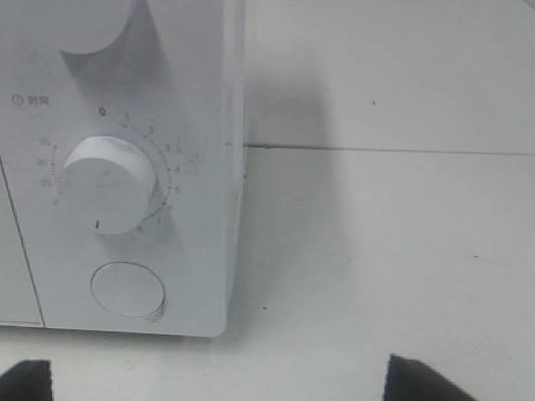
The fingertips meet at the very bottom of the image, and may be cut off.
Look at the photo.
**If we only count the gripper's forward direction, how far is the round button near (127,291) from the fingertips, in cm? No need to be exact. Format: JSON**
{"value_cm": 15}

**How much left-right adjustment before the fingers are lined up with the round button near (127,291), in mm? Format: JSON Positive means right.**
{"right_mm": -40}

